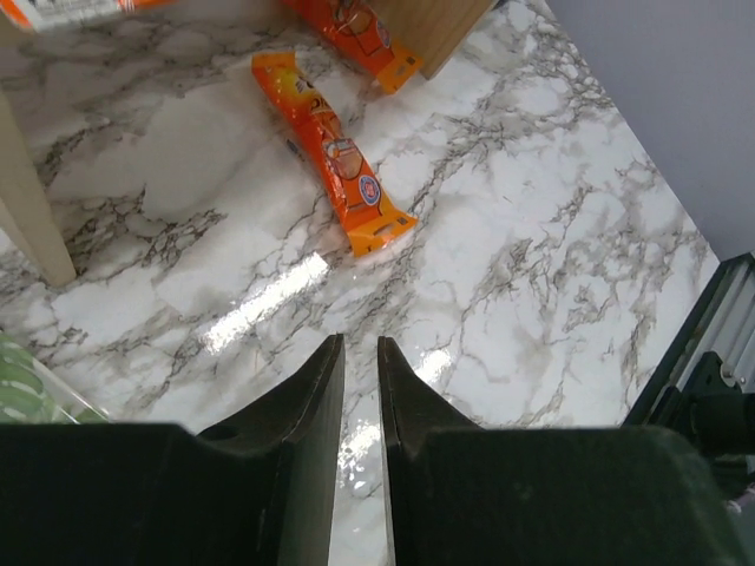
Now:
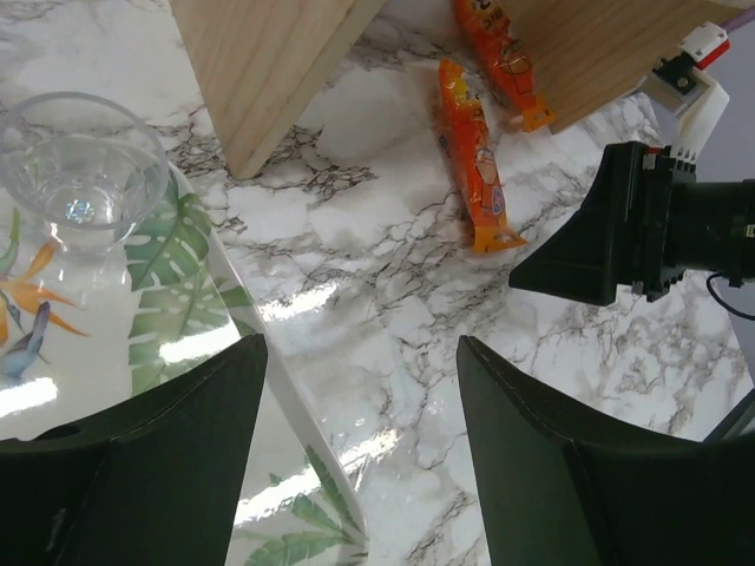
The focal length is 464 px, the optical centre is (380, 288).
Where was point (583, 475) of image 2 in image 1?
on the gripper
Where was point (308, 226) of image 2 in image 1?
[159, 303]
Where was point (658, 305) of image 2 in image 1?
[595, 221]
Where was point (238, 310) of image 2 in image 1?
hidden
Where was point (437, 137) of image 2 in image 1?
[284, 142]
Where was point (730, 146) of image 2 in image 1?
[636, 17]
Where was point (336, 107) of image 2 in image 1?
[155, 156]
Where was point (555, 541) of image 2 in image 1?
on the gripper
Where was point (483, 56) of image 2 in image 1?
[315, 25]
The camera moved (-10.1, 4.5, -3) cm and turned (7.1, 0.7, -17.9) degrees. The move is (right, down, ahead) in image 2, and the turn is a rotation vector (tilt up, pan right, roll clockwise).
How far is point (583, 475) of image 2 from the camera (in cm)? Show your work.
Same point in image 1: it moves with the camera, so can't triangulate
Depth ≈ 6.0 cm
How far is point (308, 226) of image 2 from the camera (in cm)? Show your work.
Same point in image 1: (159, 303)
Lens distortion: small
Without the rotation = (159, 303) rotated by (-7.1, -0.7, 17.9) degrees = (149, 290)
Parallax in x = 149 − 308 = -159 px
Pixels from centre = 149 − 380 = -231 px
Depth = (focal length × move right − pixels from centre × move ahead) ÷ parallax = (464 × (-10.1) − (-231) × (-3)) ÷ (-159) = (-4686.4 − 693) ÷ (-159) = -5379.4 ÷ (-159) = 33.8 cm
